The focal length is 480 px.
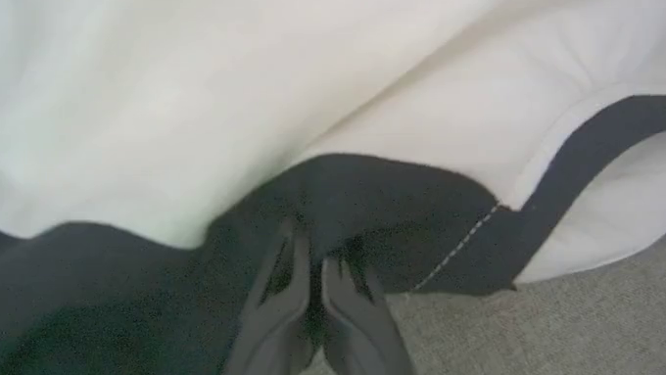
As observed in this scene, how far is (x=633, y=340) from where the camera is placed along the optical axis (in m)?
0.164

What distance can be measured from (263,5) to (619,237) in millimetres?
142

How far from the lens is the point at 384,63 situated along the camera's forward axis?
14.1cm

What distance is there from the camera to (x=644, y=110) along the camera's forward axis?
16.2cm

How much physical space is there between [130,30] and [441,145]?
0.097 meters

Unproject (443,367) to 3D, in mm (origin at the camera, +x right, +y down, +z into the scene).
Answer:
(33, 54, 148)

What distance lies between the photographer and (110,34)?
0.439 ft

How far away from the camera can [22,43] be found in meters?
0.131

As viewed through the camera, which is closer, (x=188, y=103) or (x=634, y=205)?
(x=188, y=103)

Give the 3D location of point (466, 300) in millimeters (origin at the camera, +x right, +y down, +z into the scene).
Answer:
(41, 35, 152)

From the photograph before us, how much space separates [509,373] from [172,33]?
0.481 ft

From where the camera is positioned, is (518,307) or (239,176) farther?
(518,307)

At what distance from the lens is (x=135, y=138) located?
0.134m

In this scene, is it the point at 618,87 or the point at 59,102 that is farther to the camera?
the point at 618,87

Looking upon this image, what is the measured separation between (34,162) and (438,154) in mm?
113

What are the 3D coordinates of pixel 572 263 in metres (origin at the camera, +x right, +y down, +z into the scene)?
(0.079, 0.025, 0.161)

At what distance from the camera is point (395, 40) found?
0.142 m

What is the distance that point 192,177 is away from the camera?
0.129m

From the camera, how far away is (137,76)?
5.43 inches

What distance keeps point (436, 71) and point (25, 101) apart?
12.1 centimetres

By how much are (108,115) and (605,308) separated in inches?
6.66
